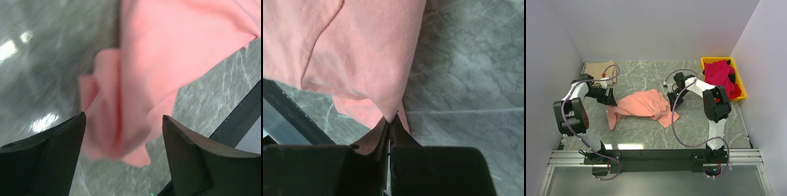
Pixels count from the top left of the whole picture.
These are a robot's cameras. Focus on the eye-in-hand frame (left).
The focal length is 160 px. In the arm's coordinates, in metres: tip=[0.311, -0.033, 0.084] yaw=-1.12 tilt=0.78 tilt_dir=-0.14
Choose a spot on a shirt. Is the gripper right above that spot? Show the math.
Shirt: at (163, 53)
Spot straight below the gripper: (112, 109)
Gap right in the image ≈ 0.053 m
Gap up in the image ≈ 0.060 m
Image right, in the arm's axes = (cos(yaw), sin(yaw)) = (cos(-1.12), sin(-1.12)) = (0.436, -0.900)
Image up, in the arm's axes = (-sin(yaw), cos(yaw)) = (0.900, 0.436)
Move = gap right · image right + gap up · image up = 0.053 · (0.436, -0.900) + 0.060 · (0.900, 0.436) = (0.077, -0.022) m
Target = tip + move = (0.311, -0.033) + (0.077, -0.022) = (0.388, -0.055) m
Length of the move = √(0.077² + (-0.022)²) = 0.080 m
Lined up (within 0.02 m)? 0.080 ≥ 0.02, so no
